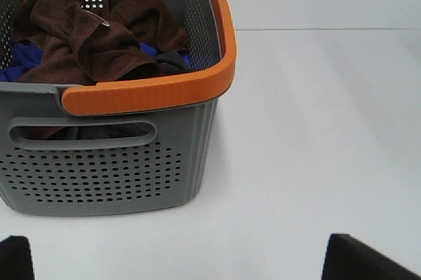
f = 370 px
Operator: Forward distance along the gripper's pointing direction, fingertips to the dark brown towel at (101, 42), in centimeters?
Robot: 33.7
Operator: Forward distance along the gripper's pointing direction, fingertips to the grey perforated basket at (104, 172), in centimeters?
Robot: 23.0
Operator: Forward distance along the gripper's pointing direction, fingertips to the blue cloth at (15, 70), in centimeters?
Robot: 35.7
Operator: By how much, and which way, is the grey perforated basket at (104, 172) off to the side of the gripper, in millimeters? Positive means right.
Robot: -68
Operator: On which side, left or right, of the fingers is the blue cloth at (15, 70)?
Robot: left
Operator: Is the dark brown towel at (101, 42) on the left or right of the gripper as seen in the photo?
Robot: left
